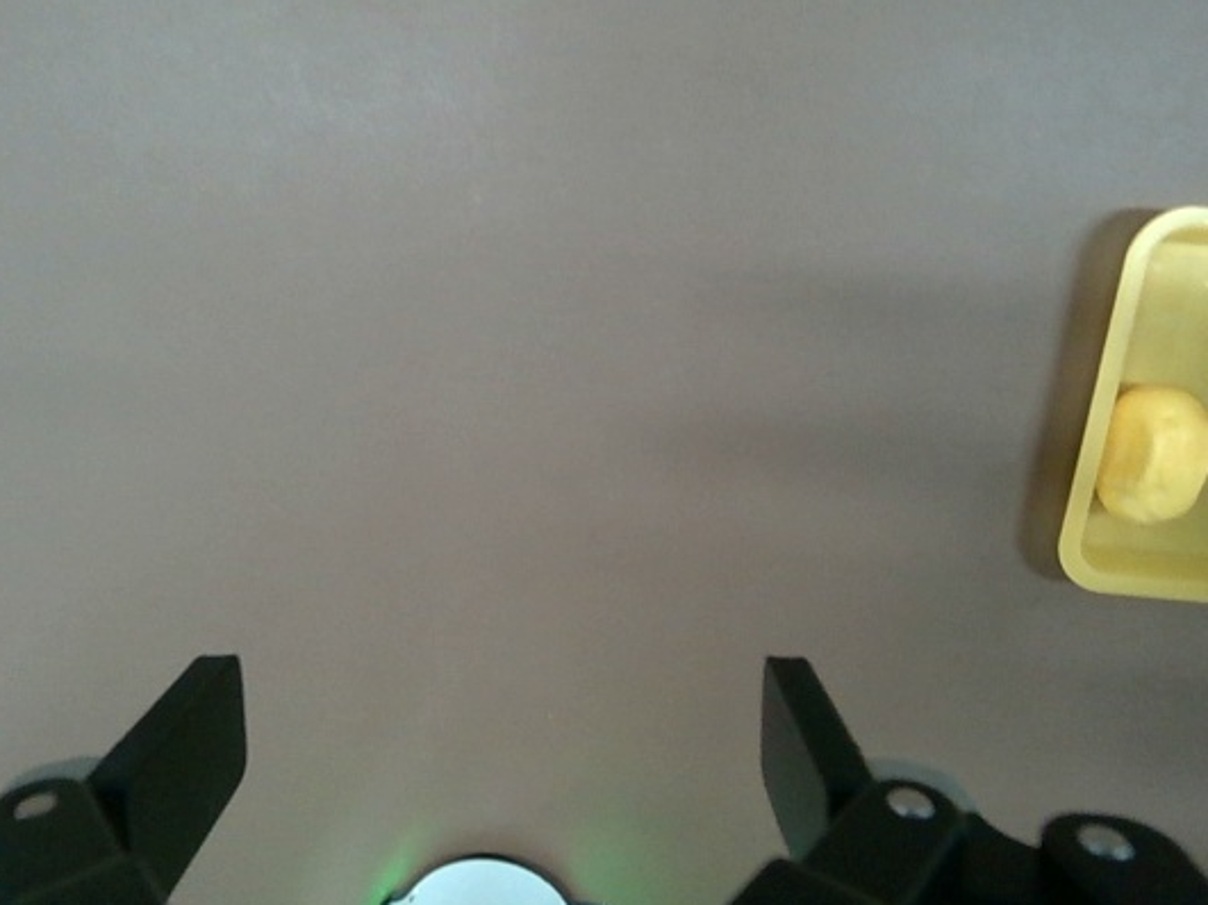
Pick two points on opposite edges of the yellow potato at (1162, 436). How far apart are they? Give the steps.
Physical size ≈ 8.8 cm
Edge pixels: (1141, 521), (1174, 389)
Size in pixels = √((1174 - 1141)² + (521 - 389)²) = 136 px
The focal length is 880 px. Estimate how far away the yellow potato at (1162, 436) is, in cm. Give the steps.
Depth = focal length × physical size / size in pixels = 880 × 8.8 / 136 = 56.9 cm
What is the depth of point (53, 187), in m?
0.602
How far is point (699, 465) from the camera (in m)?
0.618
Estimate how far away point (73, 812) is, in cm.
10.3
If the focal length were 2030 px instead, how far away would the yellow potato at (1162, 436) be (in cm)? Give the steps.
Depth = focal length × physical size / size in pixels = 2030 × 8.8 / 136 = 131.4 cm
